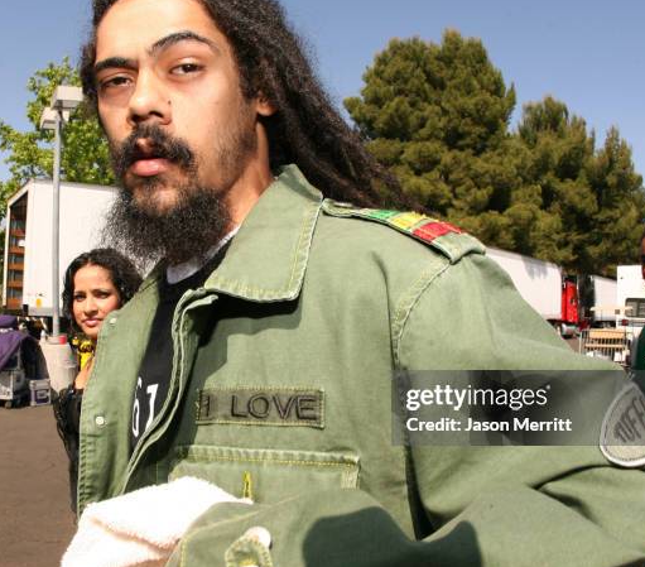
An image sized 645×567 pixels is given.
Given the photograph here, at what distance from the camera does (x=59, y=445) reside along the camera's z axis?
879 centimetres

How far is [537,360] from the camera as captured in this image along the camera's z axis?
3.65 ft

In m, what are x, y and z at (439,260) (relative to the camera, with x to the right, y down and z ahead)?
(0.20, -0.04, 1.22)

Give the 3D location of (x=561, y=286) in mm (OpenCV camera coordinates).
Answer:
(10500, 113, 31371)

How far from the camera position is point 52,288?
48.1 ft

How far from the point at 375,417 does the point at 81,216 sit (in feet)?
51.9

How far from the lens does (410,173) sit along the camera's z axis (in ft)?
98.1

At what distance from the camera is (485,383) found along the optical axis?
1.11 metres

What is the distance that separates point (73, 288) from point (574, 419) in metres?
4.67

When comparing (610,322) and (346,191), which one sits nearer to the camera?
(346,191)

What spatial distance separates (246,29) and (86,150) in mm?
30450

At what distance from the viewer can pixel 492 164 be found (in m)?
29.6

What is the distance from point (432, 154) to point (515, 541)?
98.0ft

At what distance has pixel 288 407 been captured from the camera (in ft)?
4.15

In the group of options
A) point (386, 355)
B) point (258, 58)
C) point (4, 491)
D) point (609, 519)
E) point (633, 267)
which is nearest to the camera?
point (609, 519)

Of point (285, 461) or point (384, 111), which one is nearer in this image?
point (285, 461)

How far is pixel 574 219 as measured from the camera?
37.7 metres

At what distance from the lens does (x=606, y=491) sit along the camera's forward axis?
1.01 metres

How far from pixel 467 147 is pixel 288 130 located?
29.9 metres

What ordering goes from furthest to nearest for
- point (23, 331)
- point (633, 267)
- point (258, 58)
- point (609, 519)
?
point (633, 267) → point (23, 331) → point (258, 58) → point (609, 519)

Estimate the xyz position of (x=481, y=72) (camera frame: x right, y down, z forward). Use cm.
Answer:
(697, -923, 3138)

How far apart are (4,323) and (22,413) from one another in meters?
1.95
